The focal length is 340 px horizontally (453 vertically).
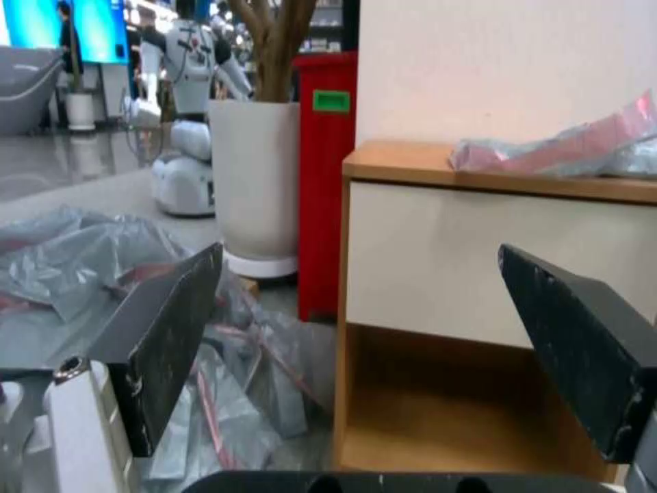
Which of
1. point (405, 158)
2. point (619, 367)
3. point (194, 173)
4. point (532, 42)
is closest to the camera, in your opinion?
point (619, 367)

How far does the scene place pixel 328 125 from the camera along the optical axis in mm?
896

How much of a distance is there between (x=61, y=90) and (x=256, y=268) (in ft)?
15.944

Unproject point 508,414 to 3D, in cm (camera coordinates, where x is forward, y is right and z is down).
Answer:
(64.9, 34.9, 24.5)

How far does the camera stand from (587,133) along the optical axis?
0.327 meters

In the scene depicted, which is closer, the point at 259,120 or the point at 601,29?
the point at 601,29

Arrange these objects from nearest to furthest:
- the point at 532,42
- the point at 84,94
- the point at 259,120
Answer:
the point at 532,42, the point at 259,120, the point at 84,94

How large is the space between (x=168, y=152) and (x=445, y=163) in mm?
2012

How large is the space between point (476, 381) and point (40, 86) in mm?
5472

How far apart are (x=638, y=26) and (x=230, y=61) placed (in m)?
2.107

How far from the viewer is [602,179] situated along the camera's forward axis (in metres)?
0.360

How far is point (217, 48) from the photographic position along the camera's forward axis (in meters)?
2.149

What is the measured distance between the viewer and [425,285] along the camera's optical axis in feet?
1.404

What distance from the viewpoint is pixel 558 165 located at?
346mm

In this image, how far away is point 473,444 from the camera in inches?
23.11

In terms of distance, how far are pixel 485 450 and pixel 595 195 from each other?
0.376 m

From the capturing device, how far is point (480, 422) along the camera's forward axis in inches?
24.78

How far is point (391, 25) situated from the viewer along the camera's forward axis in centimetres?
68.2

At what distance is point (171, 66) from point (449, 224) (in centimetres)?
211.9

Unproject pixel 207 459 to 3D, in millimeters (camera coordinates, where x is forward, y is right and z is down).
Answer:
(546, -197, 260)

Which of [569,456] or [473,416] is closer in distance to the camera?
[569,456]

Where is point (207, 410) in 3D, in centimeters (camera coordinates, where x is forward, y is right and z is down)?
(58.8, -21.2, 21.6)

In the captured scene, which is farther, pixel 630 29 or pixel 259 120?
pixel 259 120
